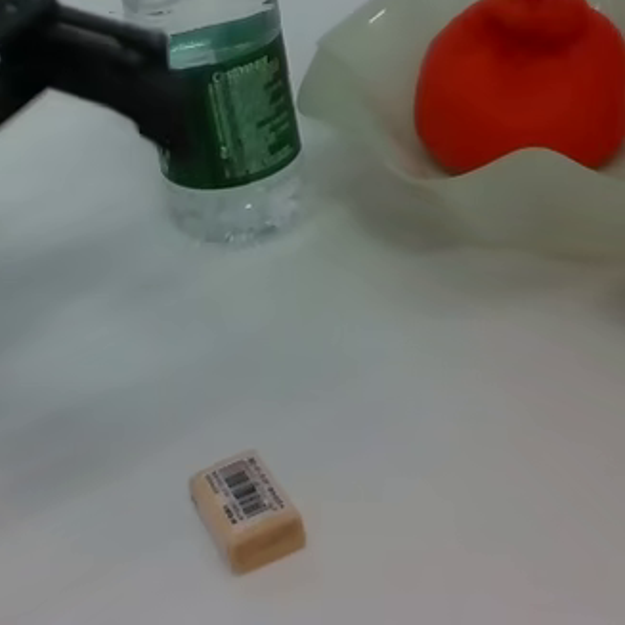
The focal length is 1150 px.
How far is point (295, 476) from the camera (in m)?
0.346
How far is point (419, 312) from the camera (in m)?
0.405
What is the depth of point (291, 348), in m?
0.402
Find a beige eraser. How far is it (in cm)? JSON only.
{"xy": [257, 528], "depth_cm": 31.5}
